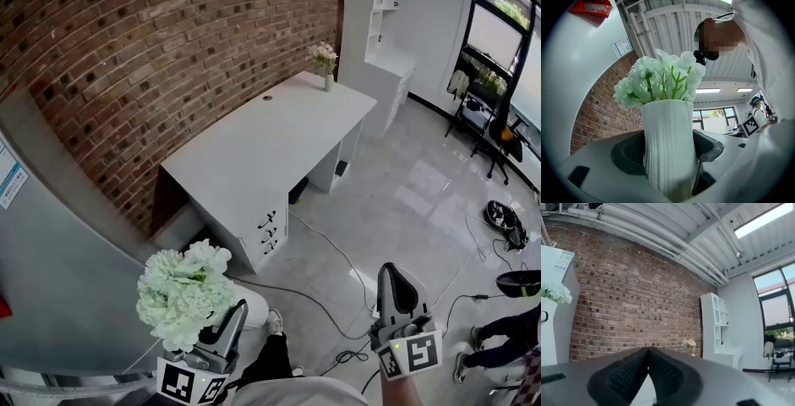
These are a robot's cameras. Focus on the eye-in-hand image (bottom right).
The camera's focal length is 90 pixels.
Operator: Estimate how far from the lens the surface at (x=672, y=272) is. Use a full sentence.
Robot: From the lens, the surface at (x=672, y=272) is about 1.730m away.
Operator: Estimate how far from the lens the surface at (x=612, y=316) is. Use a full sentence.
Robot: From the lens, the surface at (x=612, y=316) is about 0.918m away.
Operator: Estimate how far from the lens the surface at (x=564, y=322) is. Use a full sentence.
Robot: From the lens, the surface at (x=564, y=322) is about 0.393m away.
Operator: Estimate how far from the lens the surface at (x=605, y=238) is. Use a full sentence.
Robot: From the lens, the surface at (x=605, y=238) is about 0.972m away.
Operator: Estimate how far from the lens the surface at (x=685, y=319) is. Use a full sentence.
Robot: From the lens, the surface at (x=685, y=319) is about 1.698m away.
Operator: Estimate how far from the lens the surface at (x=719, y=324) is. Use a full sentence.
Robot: From the lens, the surface at (x=719, y=324) is about 1.857m away.
